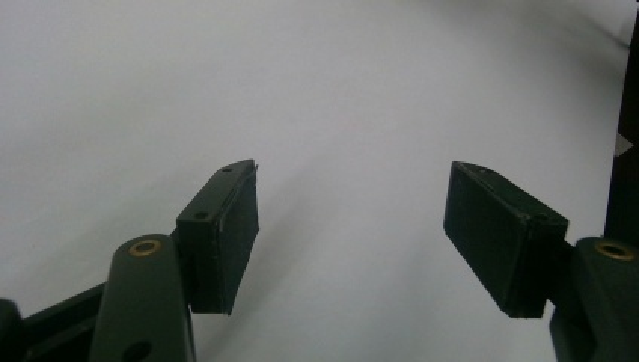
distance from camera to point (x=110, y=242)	0.13 m
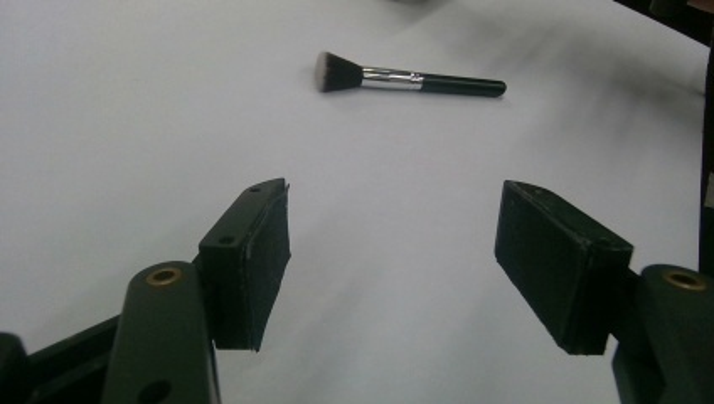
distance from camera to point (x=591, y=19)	0.42 m
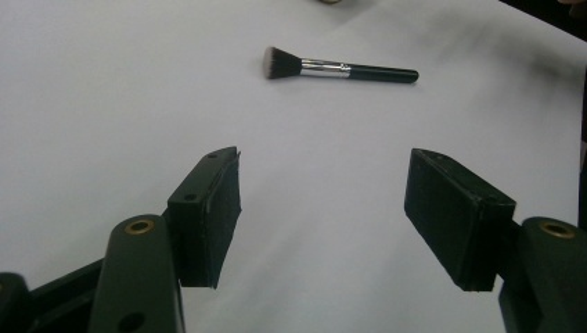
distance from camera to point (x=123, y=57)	0.24 m
